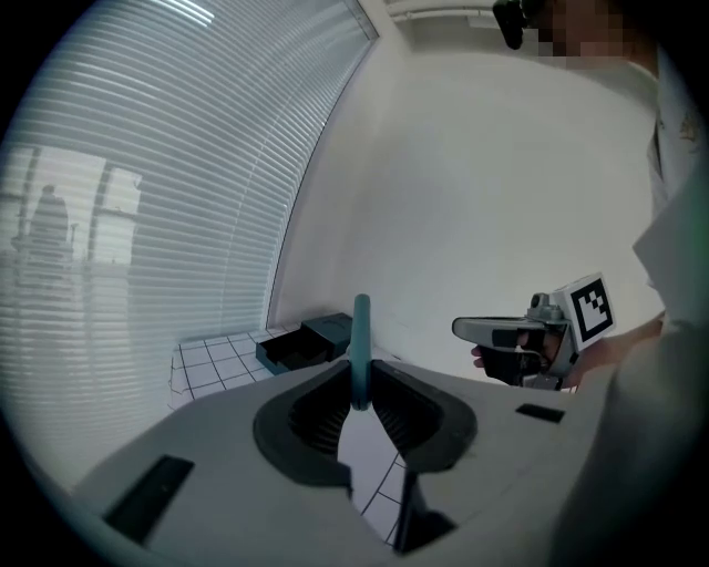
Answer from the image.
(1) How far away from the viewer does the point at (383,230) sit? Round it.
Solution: ~66 cm.
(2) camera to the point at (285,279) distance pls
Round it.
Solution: ~55 cm.
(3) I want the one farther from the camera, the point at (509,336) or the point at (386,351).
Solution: The point at (386,351).
